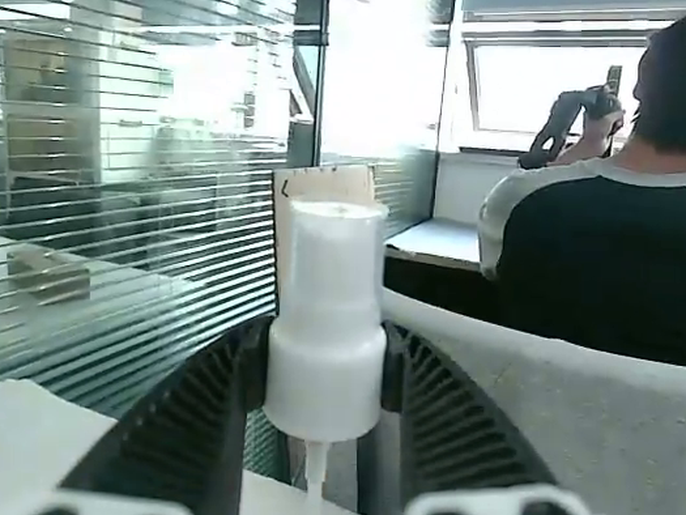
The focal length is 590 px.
Depth reading at the point at (175,144)? Roughly is fine.
About 1049 millimeters from the camera.
farther from camera: the point at (45,107) or the point at (430,55)?
The point at (430,55) is the more distant one.
How much distance separates the camera from the point at (35,101)? Roughly is fine.
That's 819 millimeters.
